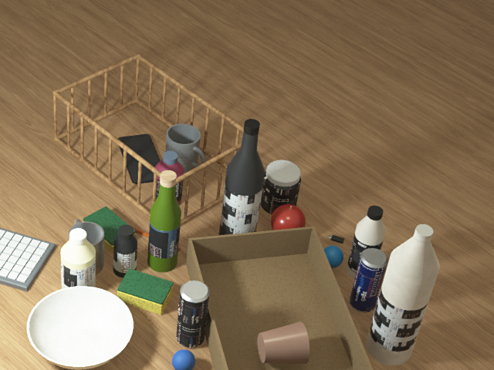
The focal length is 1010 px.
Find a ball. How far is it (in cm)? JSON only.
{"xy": [184, 360], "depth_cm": 180.5}
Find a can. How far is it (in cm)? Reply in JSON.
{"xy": [192, 314], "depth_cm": 181.0}
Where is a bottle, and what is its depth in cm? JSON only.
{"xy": [243, 185], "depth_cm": 196.8}
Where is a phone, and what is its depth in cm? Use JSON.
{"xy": [144, 150], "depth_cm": 227.9}
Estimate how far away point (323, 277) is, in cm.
200.3
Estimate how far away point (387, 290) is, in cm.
179.6
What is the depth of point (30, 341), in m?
1.779
